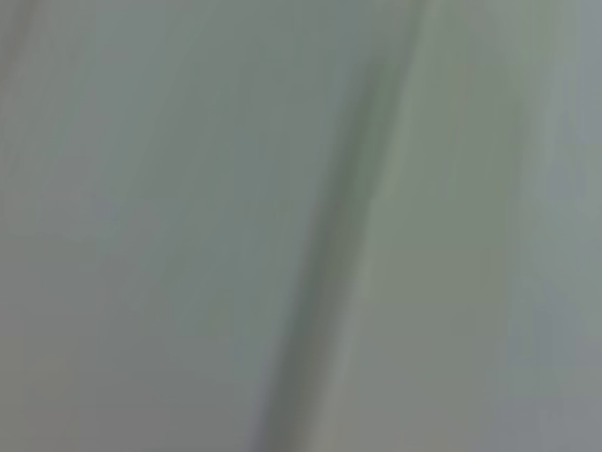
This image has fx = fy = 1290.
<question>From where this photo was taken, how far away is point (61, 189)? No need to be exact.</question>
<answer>roughly 1.3 metres</answer>
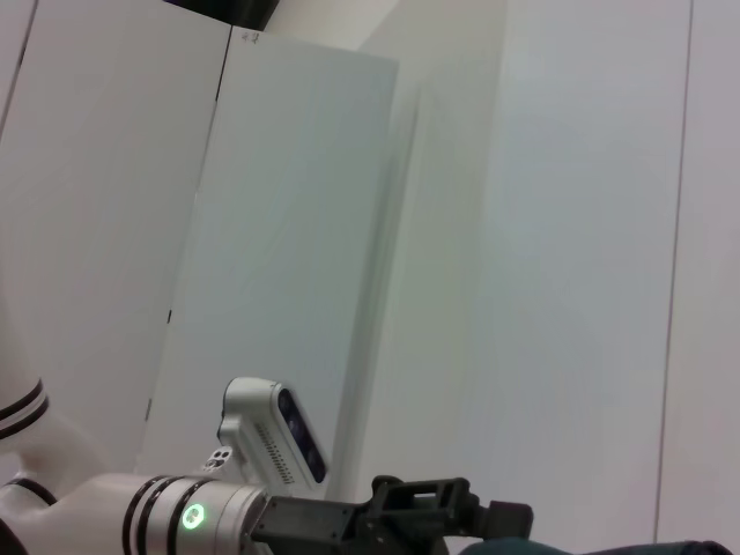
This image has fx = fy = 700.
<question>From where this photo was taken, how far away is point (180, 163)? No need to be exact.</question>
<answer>roughly 1.3 metres</answer>
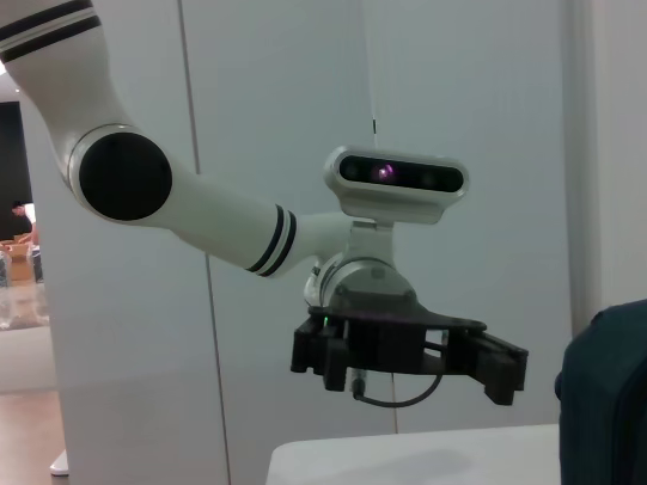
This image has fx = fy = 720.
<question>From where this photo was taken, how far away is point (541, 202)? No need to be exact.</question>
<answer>roughly 1.3 metres</answer>
